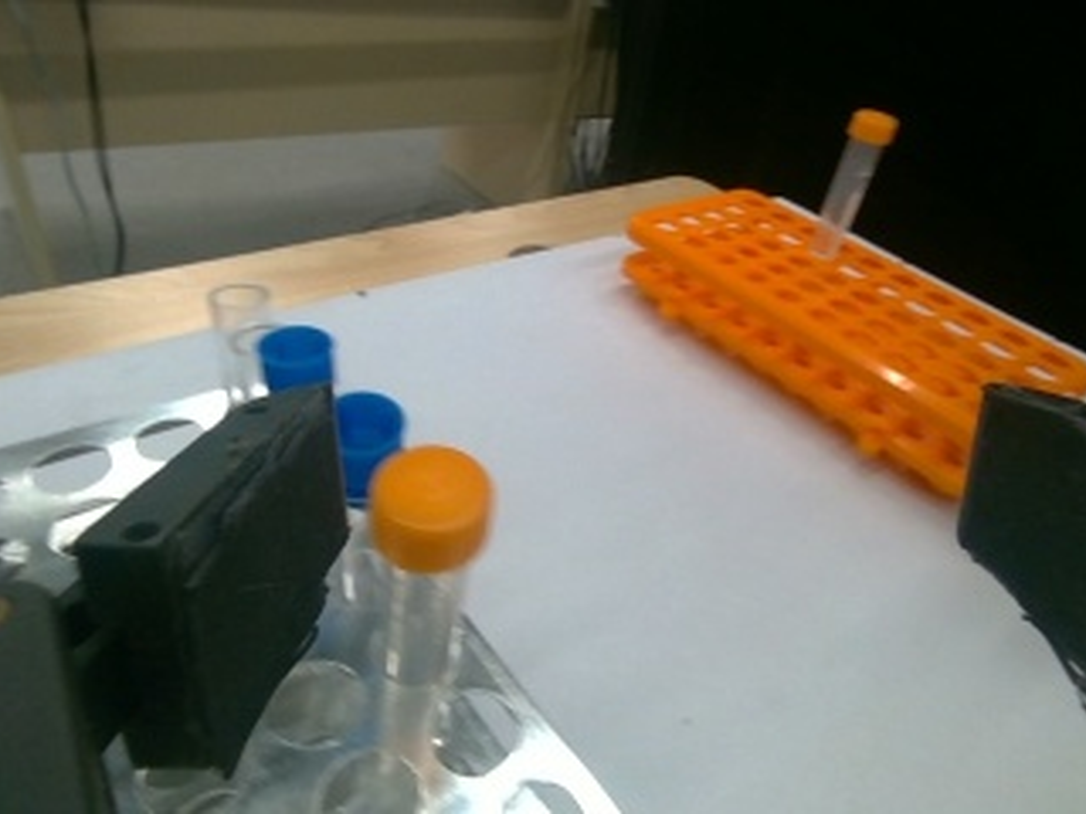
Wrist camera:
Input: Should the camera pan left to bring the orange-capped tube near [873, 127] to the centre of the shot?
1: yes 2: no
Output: 2
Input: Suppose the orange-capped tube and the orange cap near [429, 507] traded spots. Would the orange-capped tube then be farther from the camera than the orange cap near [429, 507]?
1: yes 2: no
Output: 2
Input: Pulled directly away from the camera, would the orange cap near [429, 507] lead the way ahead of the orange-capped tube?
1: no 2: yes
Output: 1
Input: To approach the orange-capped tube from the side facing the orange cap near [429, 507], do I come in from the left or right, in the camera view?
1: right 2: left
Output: 2
